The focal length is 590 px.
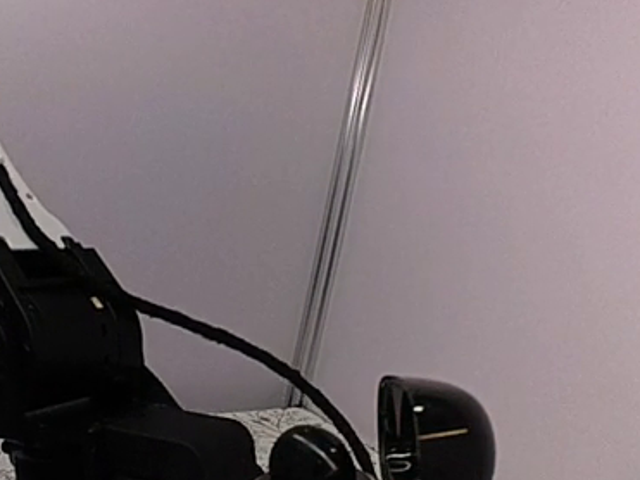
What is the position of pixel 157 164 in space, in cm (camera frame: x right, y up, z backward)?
(-23.9, 11.2, -84.4)

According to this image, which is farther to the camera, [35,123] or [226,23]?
[226,23]

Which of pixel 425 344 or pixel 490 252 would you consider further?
pixel 425 344

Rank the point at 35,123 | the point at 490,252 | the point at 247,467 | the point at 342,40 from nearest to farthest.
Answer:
1. the point at 247,467
2. the point at 35,123
3. the point at 490,252
4. the point at 342,40

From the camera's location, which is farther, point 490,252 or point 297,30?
point 297,30

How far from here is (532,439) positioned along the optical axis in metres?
0.717

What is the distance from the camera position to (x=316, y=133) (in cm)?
102.0

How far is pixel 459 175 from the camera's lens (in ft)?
2.864

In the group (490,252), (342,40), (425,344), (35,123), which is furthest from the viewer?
(342,40)

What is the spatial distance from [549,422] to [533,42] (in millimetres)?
531

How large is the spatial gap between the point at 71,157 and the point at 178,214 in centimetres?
19.2

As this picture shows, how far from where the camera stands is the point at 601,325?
672 mm

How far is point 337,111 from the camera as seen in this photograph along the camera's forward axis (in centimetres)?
104.1

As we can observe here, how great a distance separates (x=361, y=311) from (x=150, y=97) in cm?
49.1

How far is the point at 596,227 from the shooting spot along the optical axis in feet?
2.282

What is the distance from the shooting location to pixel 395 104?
99.2cm

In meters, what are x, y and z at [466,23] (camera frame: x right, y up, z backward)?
(0.236, 0.349, -0.885)

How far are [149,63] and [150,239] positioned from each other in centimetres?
26.1

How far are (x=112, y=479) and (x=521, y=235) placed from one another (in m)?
0.680

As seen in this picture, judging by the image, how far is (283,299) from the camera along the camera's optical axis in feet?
3.422

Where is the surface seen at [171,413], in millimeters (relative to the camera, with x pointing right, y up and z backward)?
(-62, -73, -235)

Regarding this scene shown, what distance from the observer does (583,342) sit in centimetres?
68.8

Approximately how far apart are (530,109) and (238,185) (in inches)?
18.33
